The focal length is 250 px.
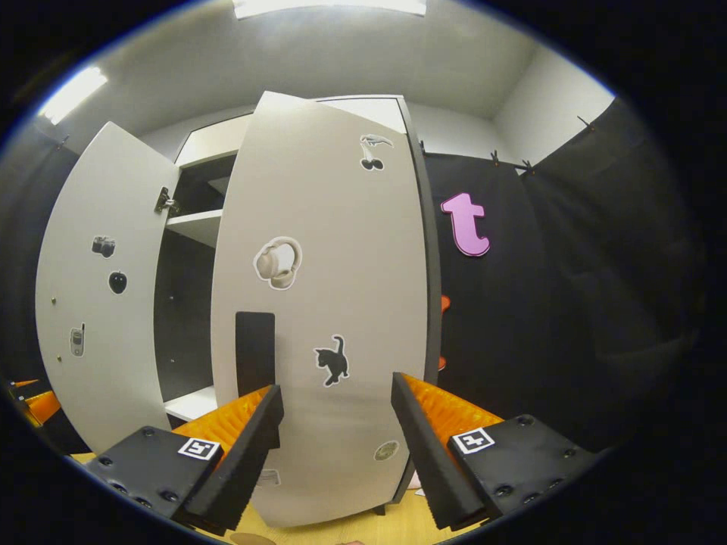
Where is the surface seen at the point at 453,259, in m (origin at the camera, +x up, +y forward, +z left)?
(0.053, 0.801, -0.314)

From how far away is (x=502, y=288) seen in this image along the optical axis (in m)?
0.78

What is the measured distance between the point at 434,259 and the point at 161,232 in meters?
0.50

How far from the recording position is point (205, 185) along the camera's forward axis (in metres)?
0.48

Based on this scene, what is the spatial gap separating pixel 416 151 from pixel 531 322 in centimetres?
83.5

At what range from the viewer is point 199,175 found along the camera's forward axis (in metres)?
0.43

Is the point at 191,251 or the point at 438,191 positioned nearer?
the point at 191,251

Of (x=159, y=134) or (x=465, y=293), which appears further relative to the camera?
(x=159, y=134)

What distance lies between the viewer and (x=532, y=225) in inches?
32.73

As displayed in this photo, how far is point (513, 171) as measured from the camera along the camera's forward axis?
35.28 inches

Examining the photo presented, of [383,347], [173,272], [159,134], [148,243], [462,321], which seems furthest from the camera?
[159,134]

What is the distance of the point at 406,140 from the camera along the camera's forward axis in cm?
33.8

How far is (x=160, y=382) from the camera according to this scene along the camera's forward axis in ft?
1.06

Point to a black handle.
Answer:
(256, 352)

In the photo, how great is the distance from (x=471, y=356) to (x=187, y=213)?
979 millimetres

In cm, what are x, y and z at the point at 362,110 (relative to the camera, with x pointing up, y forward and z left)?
(34.4, 35.9, -1.1)

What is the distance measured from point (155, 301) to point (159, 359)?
14.2 centimetres

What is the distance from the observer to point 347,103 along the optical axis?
1.209 ft
